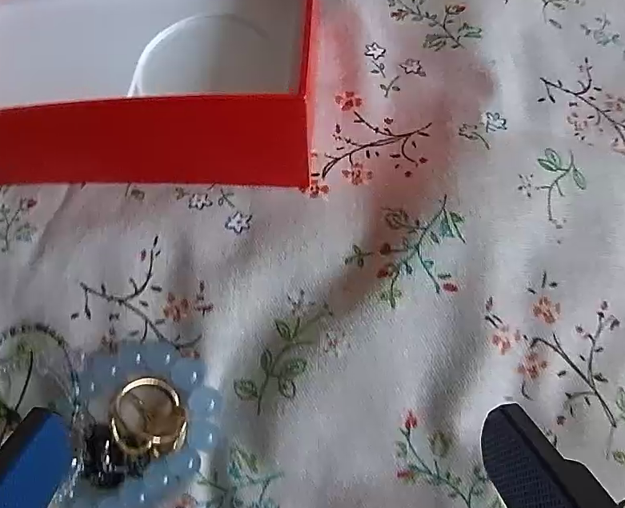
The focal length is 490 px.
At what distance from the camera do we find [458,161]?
0.582 feet

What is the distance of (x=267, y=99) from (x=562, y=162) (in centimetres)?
12.2

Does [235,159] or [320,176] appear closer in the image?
[235,159]

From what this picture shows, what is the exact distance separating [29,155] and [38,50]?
5.0 cm

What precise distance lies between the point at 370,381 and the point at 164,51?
0.14m

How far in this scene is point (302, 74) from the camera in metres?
0.14

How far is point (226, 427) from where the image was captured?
0.16 m

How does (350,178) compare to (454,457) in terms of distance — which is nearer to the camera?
(454,457)

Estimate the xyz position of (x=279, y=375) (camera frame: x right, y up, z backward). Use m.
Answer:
(-0.011, -0.042, -0.165)

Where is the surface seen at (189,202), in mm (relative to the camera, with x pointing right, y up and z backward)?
(-47, 20, -184)

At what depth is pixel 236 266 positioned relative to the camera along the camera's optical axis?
175 mm

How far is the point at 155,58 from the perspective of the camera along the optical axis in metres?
0.17

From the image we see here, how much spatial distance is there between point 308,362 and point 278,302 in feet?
0.08

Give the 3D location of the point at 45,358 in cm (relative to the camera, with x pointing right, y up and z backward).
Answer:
(-10.4, -4.1, -16.9)

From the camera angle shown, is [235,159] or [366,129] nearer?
[235,159]

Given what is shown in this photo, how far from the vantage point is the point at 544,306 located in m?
0.16

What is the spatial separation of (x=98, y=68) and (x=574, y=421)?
0.725ft

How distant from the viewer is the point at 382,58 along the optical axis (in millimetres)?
207

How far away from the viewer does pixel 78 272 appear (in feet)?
0.58

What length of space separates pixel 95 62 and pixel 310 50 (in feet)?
0.29

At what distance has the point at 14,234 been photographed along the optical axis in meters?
0.18
